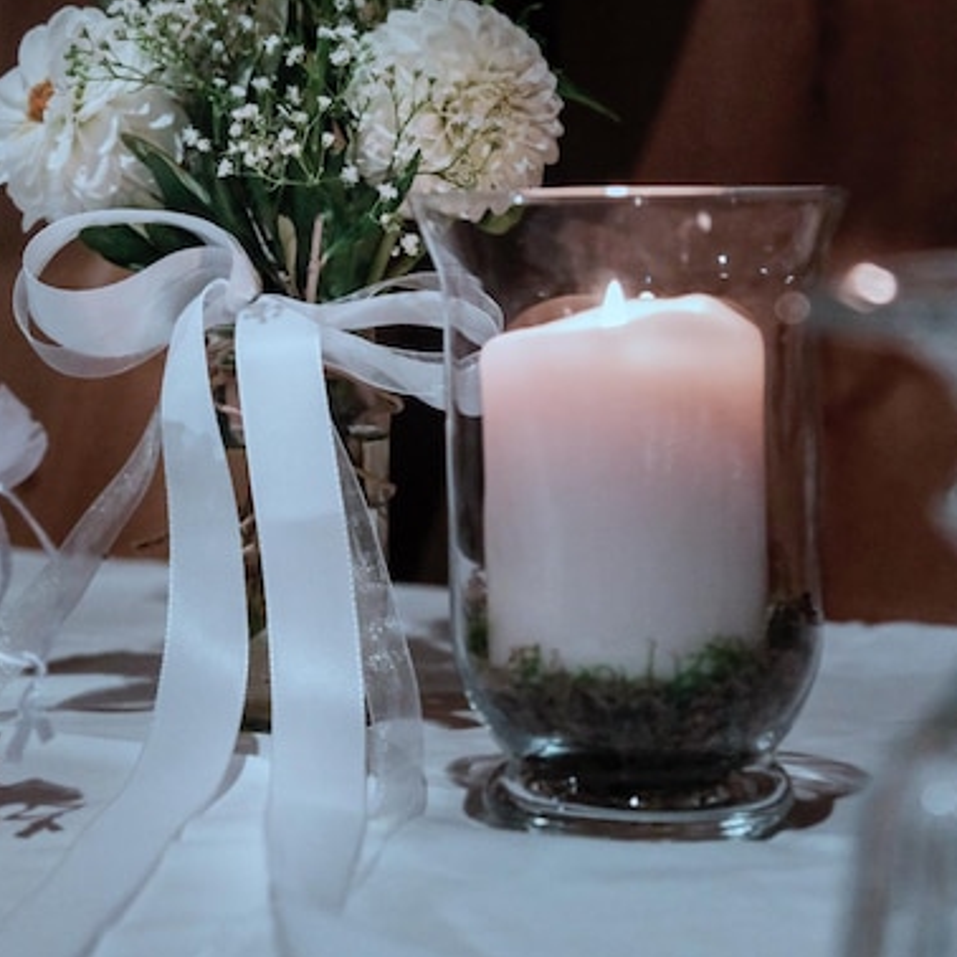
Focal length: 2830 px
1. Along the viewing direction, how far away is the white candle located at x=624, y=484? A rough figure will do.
approx. 76 cm
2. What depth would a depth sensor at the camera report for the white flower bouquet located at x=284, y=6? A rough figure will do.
approx. 89 cm
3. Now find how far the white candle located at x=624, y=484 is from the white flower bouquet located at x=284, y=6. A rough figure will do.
approx. 22 cm
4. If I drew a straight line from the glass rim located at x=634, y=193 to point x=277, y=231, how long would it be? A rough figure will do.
approx. 16 cm
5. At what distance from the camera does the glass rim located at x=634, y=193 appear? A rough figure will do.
approx. 78 cm
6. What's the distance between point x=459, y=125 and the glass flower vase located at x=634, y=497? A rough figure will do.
approx. 15 cm
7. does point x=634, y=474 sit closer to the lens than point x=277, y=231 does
yes
